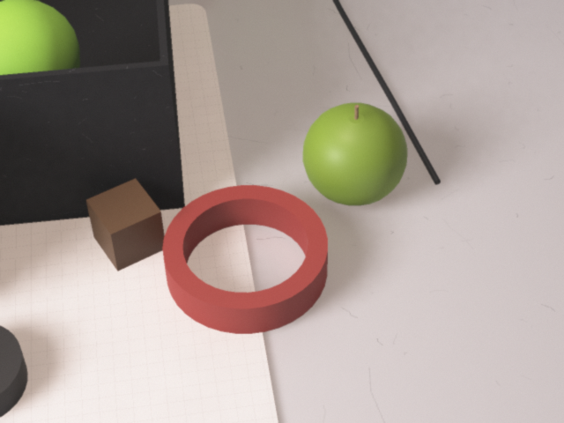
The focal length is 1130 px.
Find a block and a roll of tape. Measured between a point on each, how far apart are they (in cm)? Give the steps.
Block: at (126, 224), depth ≈ 68.5 cm
Roll of tape: at (250, 304), depth ≈ 65.4 cm
Offset across the image ≈ 8.9 cm
Depth offset = 68.5 - 65.4 = 3.1 cm
Total distance = √(offset across the image² + depth offset²) = √(8.9² + 3.1²) = 9.4 cm
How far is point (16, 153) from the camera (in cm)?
69.0
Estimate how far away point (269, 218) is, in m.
0.72
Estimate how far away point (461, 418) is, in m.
0.63
